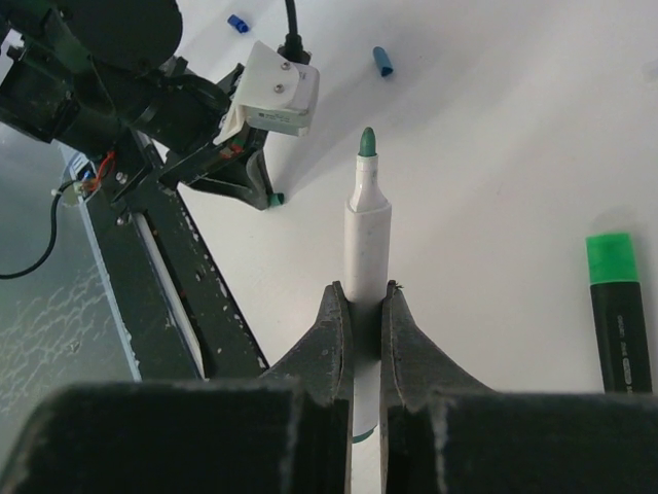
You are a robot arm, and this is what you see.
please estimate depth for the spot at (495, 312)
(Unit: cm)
29.7
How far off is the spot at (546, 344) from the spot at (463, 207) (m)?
0.117
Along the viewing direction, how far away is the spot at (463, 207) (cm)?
33.4
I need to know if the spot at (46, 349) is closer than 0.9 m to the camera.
Yes
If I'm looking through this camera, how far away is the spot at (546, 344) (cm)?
27.4
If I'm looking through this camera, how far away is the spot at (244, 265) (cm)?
42.9
